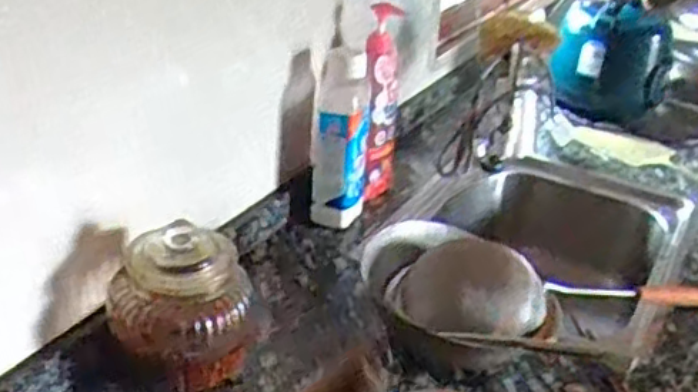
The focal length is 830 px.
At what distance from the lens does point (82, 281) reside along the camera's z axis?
2.759 ft

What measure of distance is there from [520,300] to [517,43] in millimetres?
538

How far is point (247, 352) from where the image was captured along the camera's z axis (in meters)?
0.899

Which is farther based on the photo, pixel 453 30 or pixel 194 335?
pixel 453 30

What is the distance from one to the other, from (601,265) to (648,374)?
1.610ft

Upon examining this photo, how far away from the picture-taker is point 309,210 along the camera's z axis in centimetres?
120.1

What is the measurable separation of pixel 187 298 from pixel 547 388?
1.340 feet

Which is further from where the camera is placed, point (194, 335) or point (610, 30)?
point (610, 30)

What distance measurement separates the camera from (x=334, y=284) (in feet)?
3.394

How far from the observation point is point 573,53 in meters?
1.697

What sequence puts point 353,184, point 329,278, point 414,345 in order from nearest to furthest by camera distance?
point 414,345 < point 329,278 < point 353,184

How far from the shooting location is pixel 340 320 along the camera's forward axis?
98.0cm

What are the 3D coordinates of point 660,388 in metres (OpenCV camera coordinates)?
(0.351, 0.218, 0.944)

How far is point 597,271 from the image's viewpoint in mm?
1437

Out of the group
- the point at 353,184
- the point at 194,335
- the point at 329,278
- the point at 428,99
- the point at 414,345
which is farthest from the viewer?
the point at 428,99

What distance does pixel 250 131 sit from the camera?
3.754ft

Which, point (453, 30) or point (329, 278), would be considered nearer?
point (329, 278)

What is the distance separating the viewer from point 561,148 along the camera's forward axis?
5.134ft

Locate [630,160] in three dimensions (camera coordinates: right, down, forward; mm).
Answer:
(515, -65, 1533)

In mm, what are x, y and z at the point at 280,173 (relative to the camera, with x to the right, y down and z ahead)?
(-97, -32, 1182)

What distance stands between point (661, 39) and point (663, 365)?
0.919 m

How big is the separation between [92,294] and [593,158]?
1015 millimetres

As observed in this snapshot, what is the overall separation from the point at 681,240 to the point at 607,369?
20.53 inches
